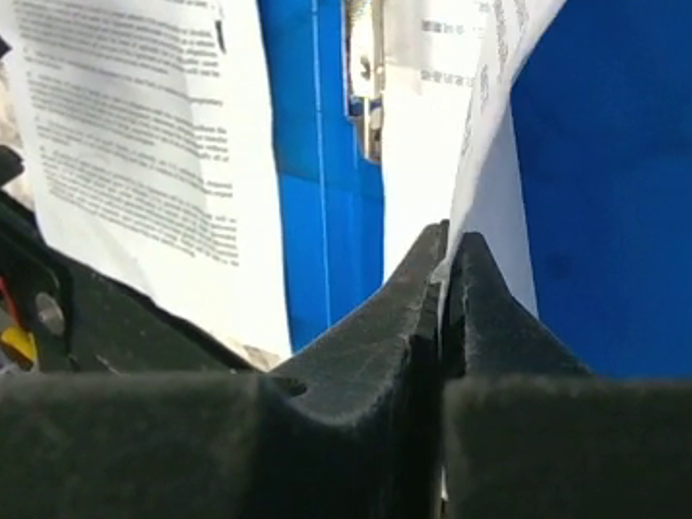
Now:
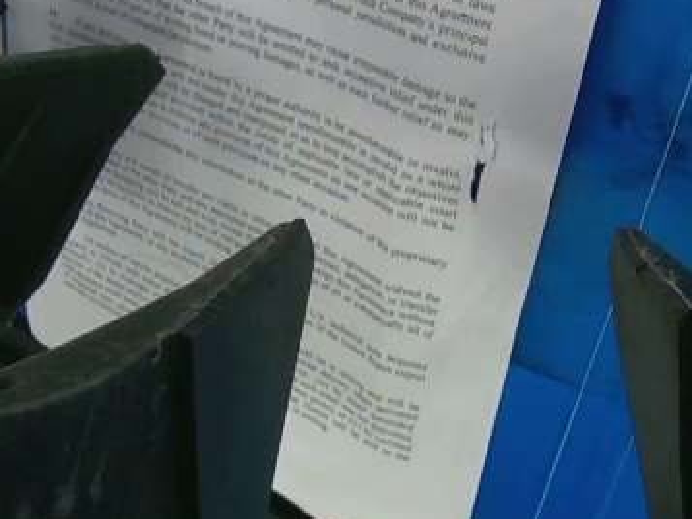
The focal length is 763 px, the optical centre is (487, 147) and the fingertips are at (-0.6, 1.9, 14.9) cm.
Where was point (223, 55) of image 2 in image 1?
out of view
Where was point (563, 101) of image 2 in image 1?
out of view
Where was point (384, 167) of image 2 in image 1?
[174, 40]
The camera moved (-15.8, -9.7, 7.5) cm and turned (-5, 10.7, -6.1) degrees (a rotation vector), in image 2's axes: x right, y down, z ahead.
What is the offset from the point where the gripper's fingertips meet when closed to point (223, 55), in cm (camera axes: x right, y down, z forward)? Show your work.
Same point in image 1: out of view, so can't triangulate
Estimated depth ~ 23.5 cm
Right of the camera = (x - centre x) * depth / focal length = (223 - 487) * 23.5 / 763 = -8.1 cm
Down from the camera = (y - centre y) * depth / focal length = (55 - 147) * 23.5 / 763 = -2.8 cm
Offset = (right, down, depth) - fingertips = (-8.1, -2.8, 23.5) - (-0.6, 1.9, 14.9) = (-7.5, -4.7, 8.6) cm
If I closed now, would that point be between the fingertips? no
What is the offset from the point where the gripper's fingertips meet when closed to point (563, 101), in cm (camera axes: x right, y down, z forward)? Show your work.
Same point in image 1: out of view, so can't triangulate
Estimated depth ~ 19.6 cm
Right of the camera = (x - centre x) * depth / focal length = (563 - 487) * 19.6 / 763 = 2.0 cm
Down from the camera = (y - centre y) * depth / focal length = (101 - 147) * 19.6 / 763 = -1.2 cm
Offset = (right, down, depth) - fingertips = (2.0, -1.2, 19.6) - (-0.6, 1.9, 14.9) = (2.6, -3.1, 4.7) cm
If I closed now, would that point be between the fingertips? no
